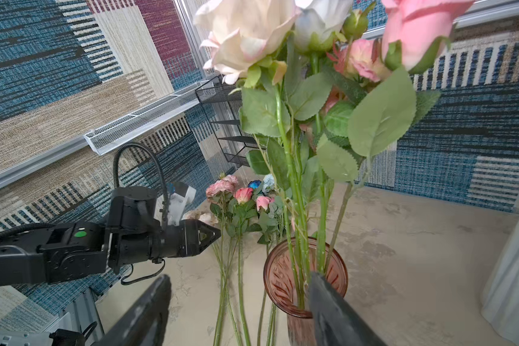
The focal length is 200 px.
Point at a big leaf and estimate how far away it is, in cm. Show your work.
Position in the image: (382, 116)
Edges: (366, 95), (401, 135)
Size in pixels = √((401 - 366)² + (135 - 95)²) = 53 px
Physical size ≈ 4.5 cm
Depth = focal length · physical size / size in pixels = 200 · 4.5 / 53 = 17.0 cm
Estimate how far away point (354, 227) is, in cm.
52.2
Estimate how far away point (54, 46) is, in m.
0.534
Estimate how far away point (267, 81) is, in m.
0.183
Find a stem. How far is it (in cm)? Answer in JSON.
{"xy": [240, 277], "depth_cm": 51.7}
